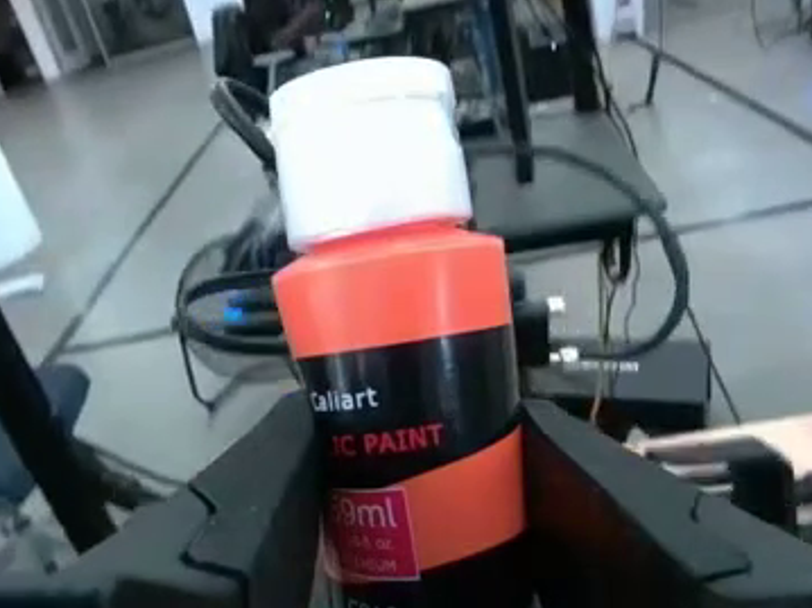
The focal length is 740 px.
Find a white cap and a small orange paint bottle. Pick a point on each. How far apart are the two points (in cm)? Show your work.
White cap: pixel (363, 116), depth ≈ 9.4 cm
Small orange paint bottle: pixel (392, 294), depth ≈ 9.1 cm
Difference in the image plane ≈ 2.3 cm
Depth difference = 9.4 - 9.1 = 0.3 cm
Straight-line distance = √(difference in the image plane² + depth difference²) = √(2.3² + 0.3²) = 2.3 cm
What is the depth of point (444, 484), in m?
0.092
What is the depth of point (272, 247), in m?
1.388
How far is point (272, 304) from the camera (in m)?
1.240
